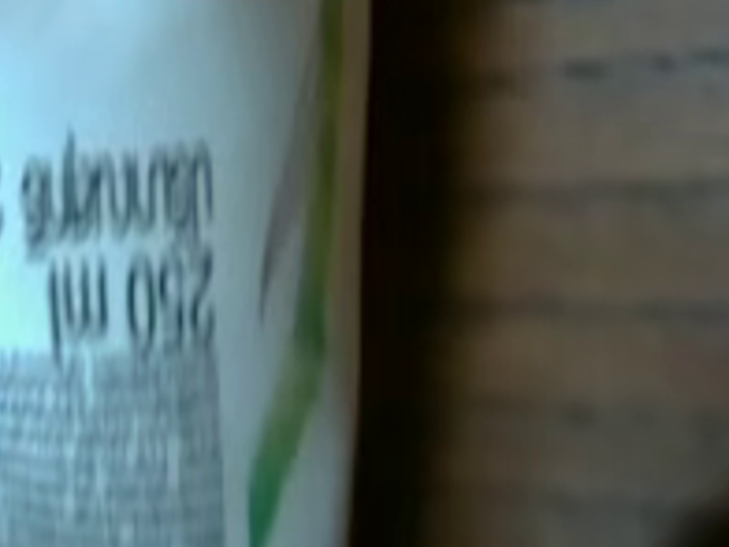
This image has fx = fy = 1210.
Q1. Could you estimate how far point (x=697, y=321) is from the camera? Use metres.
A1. roughly 0.095m

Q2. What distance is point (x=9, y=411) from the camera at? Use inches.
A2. roughly 2.8in

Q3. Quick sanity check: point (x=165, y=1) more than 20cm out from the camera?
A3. no

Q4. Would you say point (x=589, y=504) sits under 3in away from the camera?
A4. no

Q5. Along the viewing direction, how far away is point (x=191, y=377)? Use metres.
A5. roughly 0.073m

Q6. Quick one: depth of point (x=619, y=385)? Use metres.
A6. roughly 0.099m

